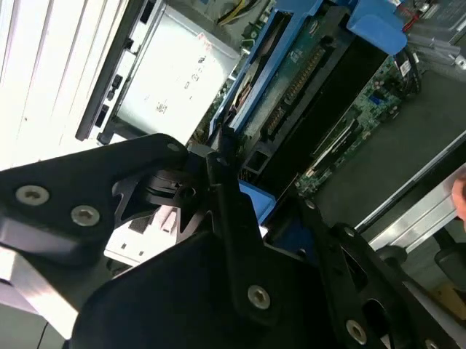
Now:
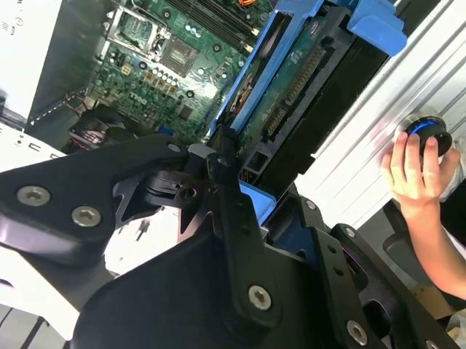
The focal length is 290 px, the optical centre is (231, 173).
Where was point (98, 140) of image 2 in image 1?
hidden
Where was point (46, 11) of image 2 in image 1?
[223, 69]
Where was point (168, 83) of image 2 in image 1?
hidden
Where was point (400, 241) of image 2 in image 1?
[453, 254]
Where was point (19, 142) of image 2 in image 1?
hidden
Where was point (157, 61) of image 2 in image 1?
hidden
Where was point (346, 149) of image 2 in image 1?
hidden
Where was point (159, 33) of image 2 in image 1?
hidden
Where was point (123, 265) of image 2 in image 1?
hidden
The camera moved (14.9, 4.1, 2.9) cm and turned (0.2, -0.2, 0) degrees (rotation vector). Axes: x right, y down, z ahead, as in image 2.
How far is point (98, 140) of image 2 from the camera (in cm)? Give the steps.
In image 1: hidden, so can't triangulate
Estimated depth ≈ 31.8 cm
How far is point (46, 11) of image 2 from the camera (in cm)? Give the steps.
In image 1: (223, 69)
Lens distortion: small
Without the rotation = (223, 69) rotated by (-0.2, 0.2, 0) degrees = (224, 70)
Shift in x = 224 - 46 = 178 px
Pixels from centre = 224 - 231 = -7 px
Depth = (focal length * move right - pixels from centre * move ahead) / shift = (290 * 14.9 - (-7) * 2.9) / 178 = (4321 - (-20.3)) / 178 = 4341.3 / 178 = 24.4 cm
